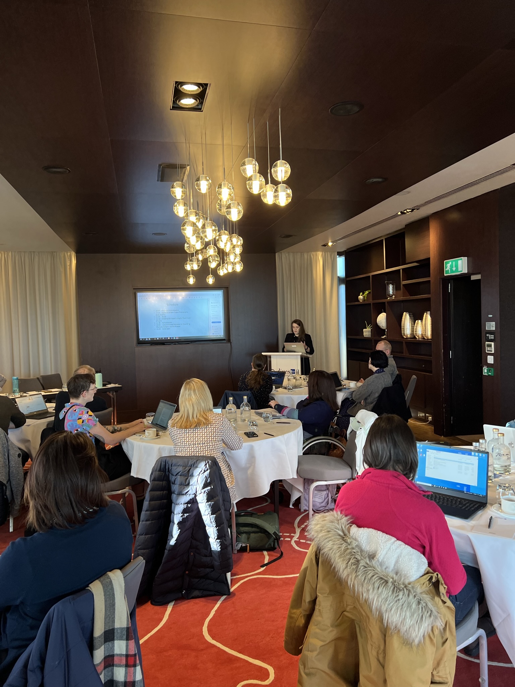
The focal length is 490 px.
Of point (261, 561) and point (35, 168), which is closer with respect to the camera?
point (261, 561)

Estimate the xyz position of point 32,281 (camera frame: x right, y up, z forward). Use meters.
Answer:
(-4.84, 1.33, 10.41)

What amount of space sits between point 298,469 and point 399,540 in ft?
8.12

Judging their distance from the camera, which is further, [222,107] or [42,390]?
[42,390]

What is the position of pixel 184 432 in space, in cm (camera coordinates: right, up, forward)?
(-49, -60, 329)

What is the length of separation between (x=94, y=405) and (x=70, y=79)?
2.98m

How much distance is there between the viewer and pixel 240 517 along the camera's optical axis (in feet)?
12.6

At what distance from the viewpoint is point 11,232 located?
8.07m

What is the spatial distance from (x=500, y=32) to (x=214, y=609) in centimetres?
350

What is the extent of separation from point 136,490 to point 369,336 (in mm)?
6701

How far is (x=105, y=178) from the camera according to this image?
15.0 ft

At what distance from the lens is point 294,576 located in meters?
3.27

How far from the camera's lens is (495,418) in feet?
20.0

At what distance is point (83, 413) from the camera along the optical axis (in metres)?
3.66

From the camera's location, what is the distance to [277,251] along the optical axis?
31.9ft

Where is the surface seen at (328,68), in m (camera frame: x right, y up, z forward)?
(0.39, 1.52, 2.68)

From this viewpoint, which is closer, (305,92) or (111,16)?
(111,16)

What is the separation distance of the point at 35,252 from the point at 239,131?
8.15 meters

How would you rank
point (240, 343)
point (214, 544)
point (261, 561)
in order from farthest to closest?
point (240, 343) → point (261, 561) → point (214, 544)

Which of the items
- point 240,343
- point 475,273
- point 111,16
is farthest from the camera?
point 240,343

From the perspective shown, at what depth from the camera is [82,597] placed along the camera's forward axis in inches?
56.1

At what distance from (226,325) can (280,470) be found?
5850 millimetres

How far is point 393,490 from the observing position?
1773mm
